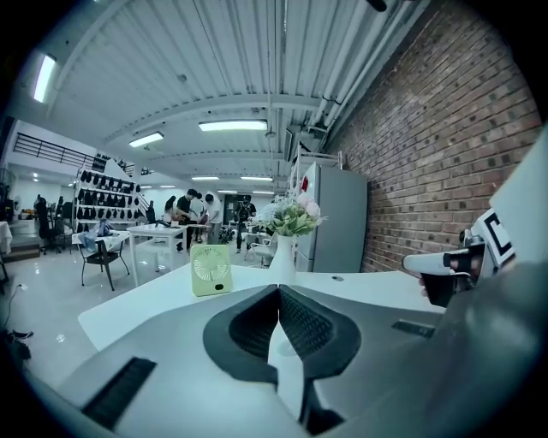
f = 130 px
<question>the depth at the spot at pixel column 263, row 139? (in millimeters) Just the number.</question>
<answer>2786</answer>
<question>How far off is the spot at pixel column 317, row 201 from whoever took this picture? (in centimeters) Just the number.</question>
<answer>105.4</answer>
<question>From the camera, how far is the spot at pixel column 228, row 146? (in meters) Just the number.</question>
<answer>3.078</answer>
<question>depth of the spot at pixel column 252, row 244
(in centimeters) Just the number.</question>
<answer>210.6</answer>
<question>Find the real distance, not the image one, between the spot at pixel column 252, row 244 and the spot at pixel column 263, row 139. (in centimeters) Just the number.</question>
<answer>243.0</answer>
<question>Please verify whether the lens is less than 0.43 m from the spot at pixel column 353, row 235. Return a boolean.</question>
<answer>False</answer>
